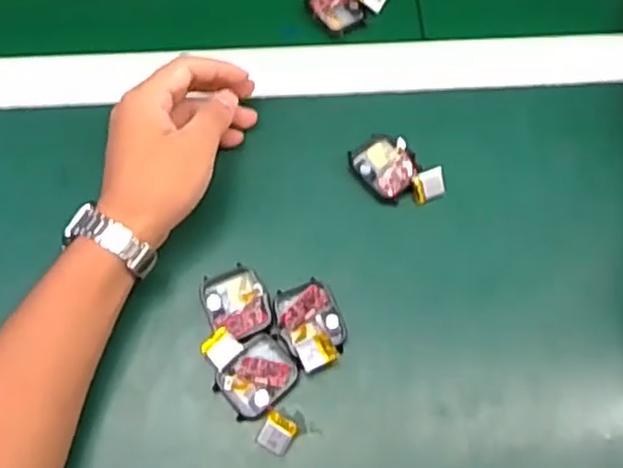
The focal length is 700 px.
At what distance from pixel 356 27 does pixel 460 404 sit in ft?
0.920

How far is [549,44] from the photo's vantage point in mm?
505

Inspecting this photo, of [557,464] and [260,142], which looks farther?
[260,142]

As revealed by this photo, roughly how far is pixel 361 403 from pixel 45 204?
0.847 feet

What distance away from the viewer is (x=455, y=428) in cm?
42.2

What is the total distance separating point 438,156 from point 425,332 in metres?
0.119

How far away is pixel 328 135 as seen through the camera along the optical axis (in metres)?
0.483

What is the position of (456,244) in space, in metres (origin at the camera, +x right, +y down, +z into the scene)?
(0.095, 0.007, 0.463)

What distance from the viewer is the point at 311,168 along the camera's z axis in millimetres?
474

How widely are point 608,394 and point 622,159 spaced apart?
6.13 inches

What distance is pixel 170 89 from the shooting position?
0.425m

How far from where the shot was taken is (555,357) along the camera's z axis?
442 mm

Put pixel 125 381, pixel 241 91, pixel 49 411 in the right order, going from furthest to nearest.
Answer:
pixel 241 91, pixel 125 381, pixel 49 411

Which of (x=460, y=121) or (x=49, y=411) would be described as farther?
(x=460, y=121)

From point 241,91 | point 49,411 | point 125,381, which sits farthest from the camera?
point 241,91

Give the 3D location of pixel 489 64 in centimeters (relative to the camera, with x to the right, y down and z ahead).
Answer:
(12.7, -12.1, 49.9)

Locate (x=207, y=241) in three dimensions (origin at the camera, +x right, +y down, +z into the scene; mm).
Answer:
(-67, 5, 452)

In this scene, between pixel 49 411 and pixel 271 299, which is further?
pixel 271 299

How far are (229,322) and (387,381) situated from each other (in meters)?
0.102

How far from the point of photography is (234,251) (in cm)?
45.2

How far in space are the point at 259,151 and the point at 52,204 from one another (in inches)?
6.04

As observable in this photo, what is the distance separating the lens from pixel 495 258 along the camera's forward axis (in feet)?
1.515

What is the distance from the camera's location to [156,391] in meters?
0.420
